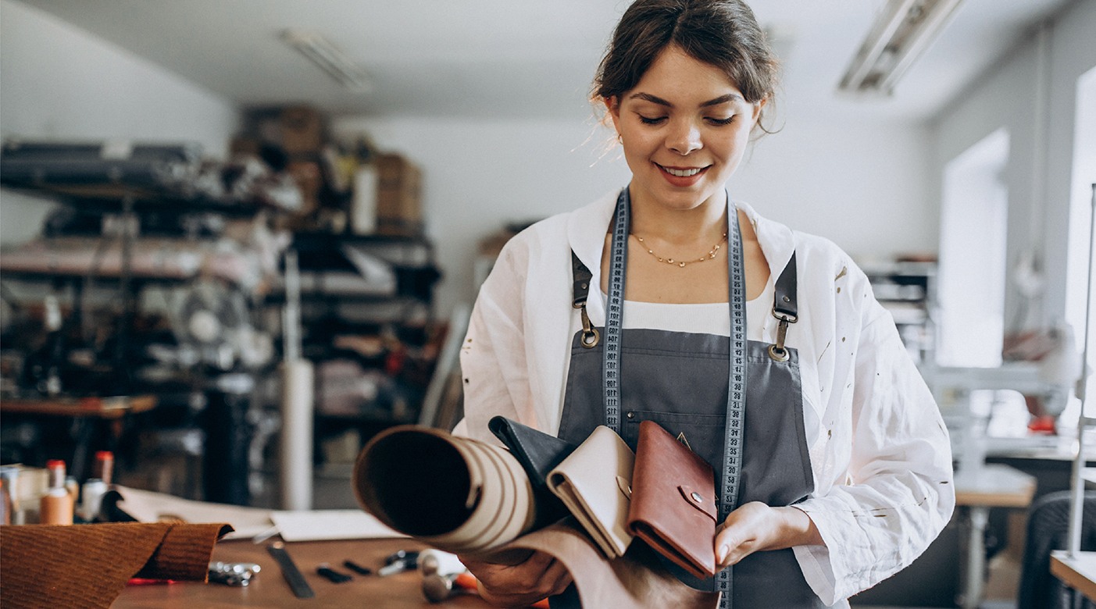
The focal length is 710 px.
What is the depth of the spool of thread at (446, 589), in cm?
117.9
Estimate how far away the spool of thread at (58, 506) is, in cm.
138.7
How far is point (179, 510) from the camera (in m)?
1.53
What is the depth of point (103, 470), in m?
1.59
